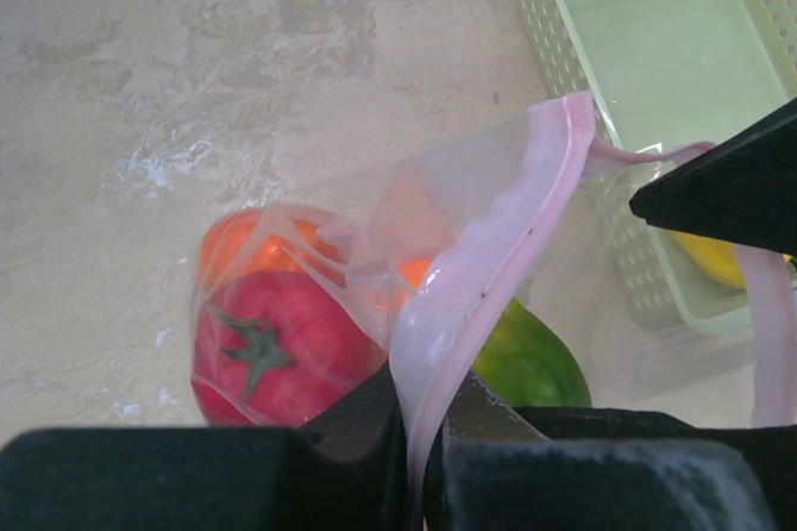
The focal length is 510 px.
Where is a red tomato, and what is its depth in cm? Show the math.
Location: (286, 355)
Edges: (198, 404), (335, 301)
Apparent span = sqrt((335 - 198)**2 + (404 - 301)**2) = 171 px
Real span ~ 7.1 cm
Distance from the camera = focal length * real span / apparent span = 510 * 7.1 / 171 = 21.2 cm
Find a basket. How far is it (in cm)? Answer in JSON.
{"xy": [695, 39], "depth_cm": 41.3}
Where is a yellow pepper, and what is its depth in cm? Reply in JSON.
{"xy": [713, 256], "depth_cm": 34.0}
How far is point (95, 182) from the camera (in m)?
0.35
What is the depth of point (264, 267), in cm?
23.7
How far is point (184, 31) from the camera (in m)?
0.38
